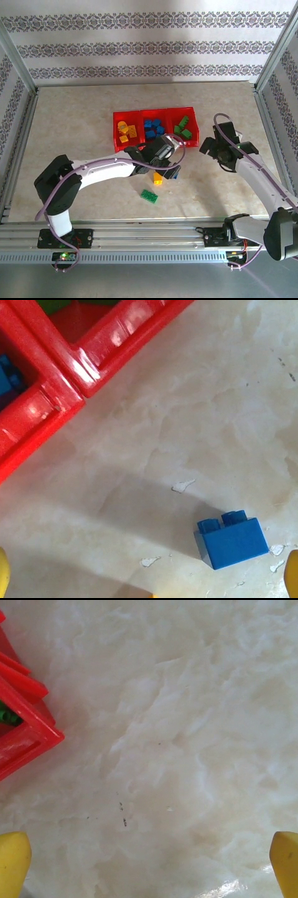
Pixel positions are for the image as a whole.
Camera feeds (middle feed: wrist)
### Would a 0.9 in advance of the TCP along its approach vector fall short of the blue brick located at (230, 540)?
yes

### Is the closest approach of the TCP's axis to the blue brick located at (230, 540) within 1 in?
no

